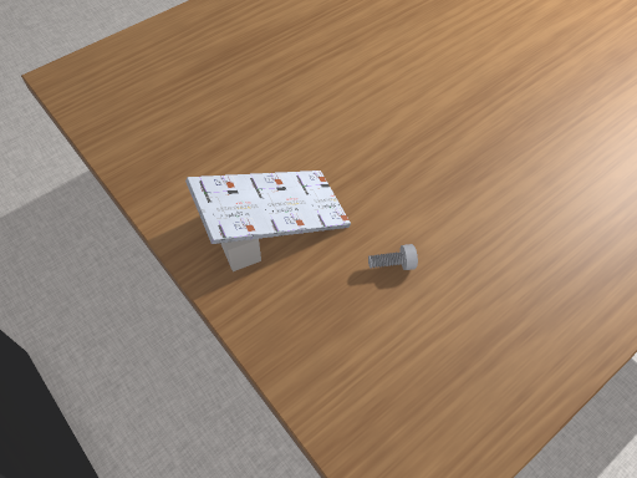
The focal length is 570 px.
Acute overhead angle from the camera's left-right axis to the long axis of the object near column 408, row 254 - 9 deg
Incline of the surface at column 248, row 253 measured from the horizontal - 90 deg
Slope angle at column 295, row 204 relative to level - 23 deg
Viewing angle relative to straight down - 31 deg
